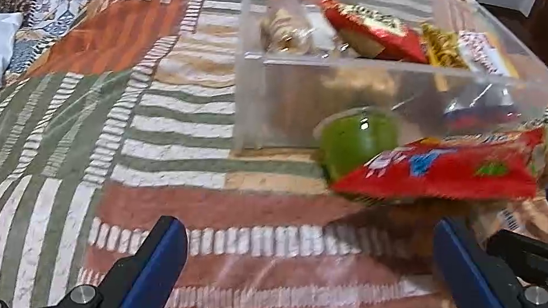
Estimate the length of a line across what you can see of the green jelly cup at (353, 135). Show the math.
Actual size ~ 4.9 cm
Endpoints: (321, 154), (391, 115)
Apparent size = sqrt((391 - 321)**2 + (154 - 115)**2) = 80 px
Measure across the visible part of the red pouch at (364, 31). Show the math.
Actual size ~ 7.8 cm
Endpoints: (327, 18), (425, 53)
Apparent size = sqrt((425 - 327)**2 + (53 - 18)**2) = 104 px
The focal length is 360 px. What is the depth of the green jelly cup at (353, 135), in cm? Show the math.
Depth = focal length * actual size / apparent size = 360 * 4.9 / 80 = 22.1 cm
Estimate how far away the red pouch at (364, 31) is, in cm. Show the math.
Depth = focal length * actual size / apparent size = 360 * 7.8 / 104 = 27.0 cm
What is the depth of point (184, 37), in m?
0.348
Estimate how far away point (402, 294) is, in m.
0.170
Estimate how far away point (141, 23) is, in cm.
37.3
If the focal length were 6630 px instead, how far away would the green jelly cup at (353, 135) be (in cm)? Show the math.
Depth = focal length * actual size / apparent size = 6630 * 4.9 / 80 = 406.1 cm
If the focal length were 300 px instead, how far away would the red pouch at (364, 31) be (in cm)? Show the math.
Depth = focal length * actual size / apparent size = 300 * 7.8 / 104 = 22.5 cm
